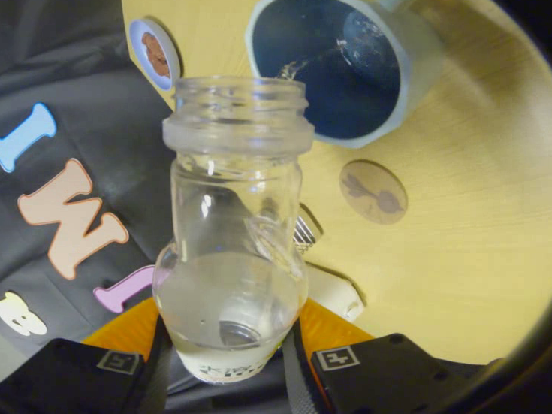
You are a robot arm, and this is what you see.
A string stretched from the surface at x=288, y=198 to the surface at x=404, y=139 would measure 168 mm.
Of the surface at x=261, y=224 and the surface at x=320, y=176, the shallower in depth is the surface at x=261, y=224.
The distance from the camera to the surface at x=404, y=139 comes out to 188 mm.
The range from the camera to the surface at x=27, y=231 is 516 mm.
